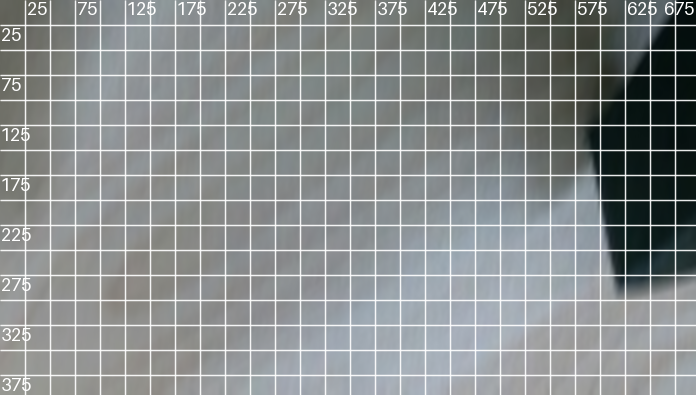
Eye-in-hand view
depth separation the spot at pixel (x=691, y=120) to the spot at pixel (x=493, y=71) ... 0.028 m.
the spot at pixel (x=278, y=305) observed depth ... 0.104 m.
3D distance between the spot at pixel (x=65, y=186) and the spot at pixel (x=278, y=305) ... 0.037 m.
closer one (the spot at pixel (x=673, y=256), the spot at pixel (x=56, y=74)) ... The spot at pixel (x=673, y=256).
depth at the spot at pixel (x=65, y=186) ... 0.097 m.
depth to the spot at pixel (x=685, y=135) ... 0.067 m.
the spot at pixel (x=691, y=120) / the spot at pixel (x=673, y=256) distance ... 0.015 m.
